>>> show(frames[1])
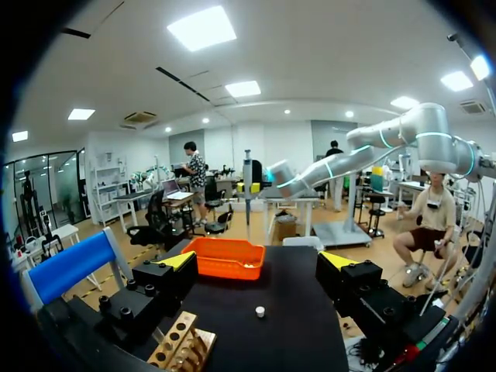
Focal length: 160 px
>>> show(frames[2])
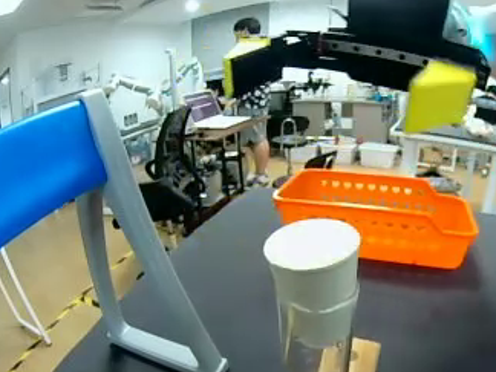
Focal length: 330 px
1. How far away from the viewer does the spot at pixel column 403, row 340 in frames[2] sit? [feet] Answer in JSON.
{"answer_ft": 0.9}
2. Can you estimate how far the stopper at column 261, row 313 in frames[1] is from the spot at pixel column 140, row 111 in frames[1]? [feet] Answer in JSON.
{"answer_ft": 13.6}
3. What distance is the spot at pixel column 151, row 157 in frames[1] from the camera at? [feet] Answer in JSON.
{"answer_ft": 16.0}
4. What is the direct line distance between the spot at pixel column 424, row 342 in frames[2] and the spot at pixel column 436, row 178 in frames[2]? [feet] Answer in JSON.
{"answer_ft": 7.0}
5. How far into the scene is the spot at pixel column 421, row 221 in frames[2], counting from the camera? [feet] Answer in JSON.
{"answer_ft": 1.2}
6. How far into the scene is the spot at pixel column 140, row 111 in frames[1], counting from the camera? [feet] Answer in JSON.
{"answer_ft": 8.8}
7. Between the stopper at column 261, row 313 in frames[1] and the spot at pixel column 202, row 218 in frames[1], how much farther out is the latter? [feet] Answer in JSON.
{"answer_ft": 9.0}
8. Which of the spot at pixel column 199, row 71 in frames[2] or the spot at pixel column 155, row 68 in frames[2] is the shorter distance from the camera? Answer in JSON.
{"answer": "spot at pixel column 199, row 71 in frames[2]"}
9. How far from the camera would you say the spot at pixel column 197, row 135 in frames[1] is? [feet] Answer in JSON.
{"answer_ft": 17.9}
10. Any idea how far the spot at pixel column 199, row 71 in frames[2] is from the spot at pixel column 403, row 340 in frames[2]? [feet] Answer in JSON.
{"answer_ft": 11.0}
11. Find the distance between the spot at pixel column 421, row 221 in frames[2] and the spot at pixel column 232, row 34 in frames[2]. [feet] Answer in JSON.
{"answer_ft": 19.7}
